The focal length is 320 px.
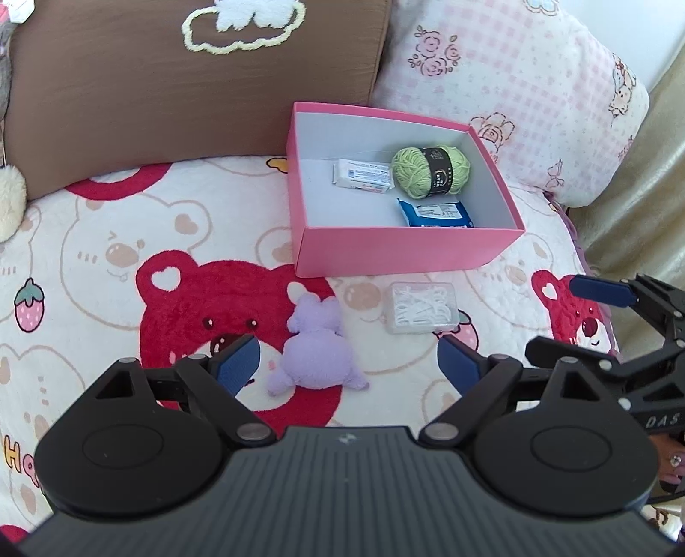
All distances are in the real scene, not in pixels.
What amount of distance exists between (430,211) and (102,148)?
19.28 inches

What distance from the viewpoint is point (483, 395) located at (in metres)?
0.073

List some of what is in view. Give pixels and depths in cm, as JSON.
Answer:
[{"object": "purple plush toy", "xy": [317, 349], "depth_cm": 31.3}, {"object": "white packet", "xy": [363, 174], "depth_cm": 45.4}, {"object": "green yarn ball", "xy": [430, 171], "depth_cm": 43.5}, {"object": "pink box", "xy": [397, 253], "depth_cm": 36.1}, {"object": "blue packet", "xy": [436, 212], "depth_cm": 45.5}]

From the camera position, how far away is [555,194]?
591 mm

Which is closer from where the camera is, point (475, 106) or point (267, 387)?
point (267, 387)

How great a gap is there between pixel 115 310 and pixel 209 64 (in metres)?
0.318

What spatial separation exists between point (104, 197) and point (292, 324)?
0.335 meters

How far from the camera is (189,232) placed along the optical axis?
1.230 feet

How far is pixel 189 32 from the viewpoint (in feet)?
0.914

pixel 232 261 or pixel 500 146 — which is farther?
pixel 500 146

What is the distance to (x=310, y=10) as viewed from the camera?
294 millimetres

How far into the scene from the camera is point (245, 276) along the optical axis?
36.7 centimetres

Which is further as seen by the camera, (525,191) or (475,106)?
(525,191)

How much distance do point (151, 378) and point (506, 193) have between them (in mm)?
444

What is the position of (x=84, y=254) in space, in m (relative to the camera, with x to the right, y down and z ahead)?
(-0.345, -0.013, 0.320)

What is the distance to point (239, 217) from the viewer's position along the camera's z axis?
0.401 meters

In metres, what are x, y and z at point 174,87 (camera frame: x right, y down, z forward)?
(-0.216, -0.224, 0.317)

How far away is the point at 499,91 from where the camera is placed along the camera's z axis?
41.2cm
